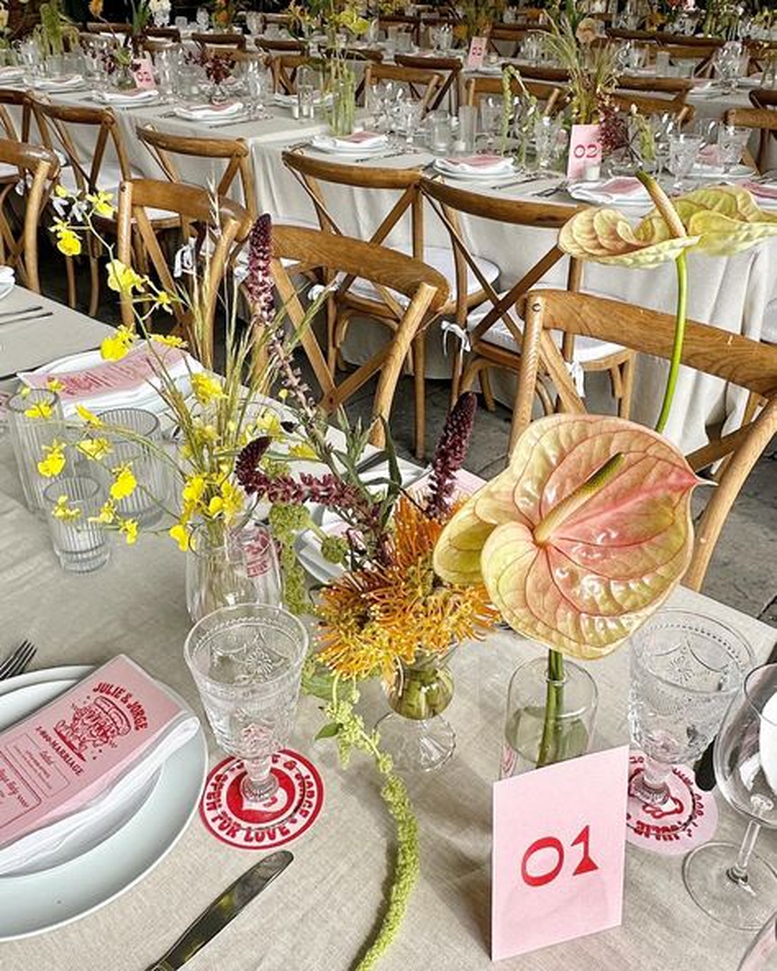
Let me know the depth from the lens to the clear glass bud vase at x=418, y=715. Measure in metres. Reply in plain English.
Measured from the camera, the clear glass bud vase at x=418, y=715 is 1.080m away.
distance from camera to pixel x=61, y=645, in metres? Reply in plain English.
From the lens, pixel x=61, y=645 is about 1.210m away.
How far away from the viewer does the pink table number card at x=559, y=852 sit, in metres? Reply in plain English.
The pink table number card at x=559, y=852 has a depth from the camera of 0.946m.
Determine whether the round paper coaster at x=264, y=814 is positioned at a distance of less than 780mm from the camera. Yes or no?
No.
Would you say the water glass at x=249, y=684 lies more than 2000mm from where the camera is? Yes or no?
No.
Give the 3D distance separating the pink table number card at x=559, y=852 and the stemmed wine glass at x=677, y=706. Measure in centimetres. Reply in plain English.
The pink table number card at x=559, y=852 and the stemmed wine glass at x=677, y=706 sit about 14.4cm from each other.
